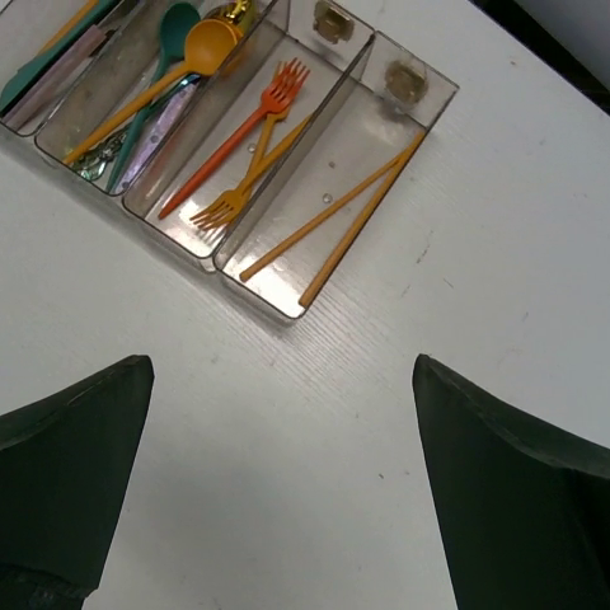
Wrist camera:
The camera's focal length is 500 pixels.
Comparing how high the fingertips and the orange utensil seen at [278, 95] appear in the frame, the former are lower.
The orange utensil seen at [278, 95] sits 349 mm from the gripper's fingertips.
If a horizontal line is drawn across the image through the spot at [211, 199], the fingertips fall below it.
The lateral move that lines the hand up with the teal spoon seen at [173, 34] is 105 mm left.
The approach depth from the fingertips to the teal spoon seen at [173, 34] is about 361 mm.
